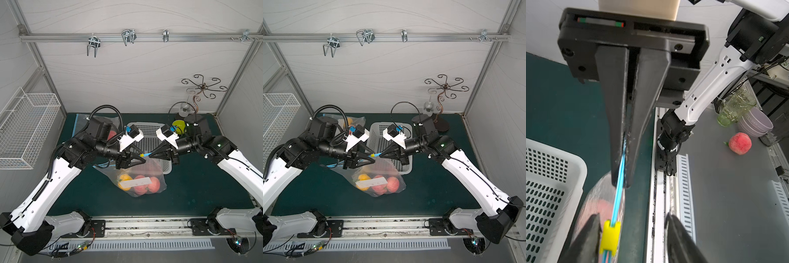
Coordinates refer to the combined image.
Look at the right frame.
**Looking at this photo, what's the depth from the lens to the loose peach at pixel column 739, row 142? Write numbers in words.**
Twenty-seven inches.

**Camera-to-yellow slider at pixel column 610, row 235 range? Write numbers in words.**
Three inches.

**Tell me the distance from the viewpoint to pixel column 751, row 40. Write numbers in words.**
Fourteen inches.

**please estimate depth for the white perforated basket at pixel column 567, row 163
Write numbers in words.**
Fourteen inches.

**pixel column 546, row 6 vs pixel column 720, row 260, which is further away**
Pixel column 546, row 6.

